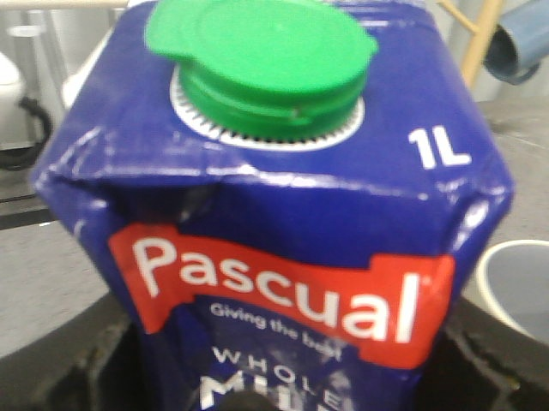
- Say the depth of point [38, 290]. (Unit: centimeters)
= 31.0
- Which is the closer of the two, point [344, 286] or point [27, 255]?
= point [344, 286]
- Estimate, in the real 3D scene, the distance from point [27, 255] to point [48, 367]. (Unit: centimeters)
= 32.2
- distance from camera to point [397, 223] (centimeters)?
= 5.4
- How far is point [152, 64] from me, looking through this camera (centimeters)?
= 6.9
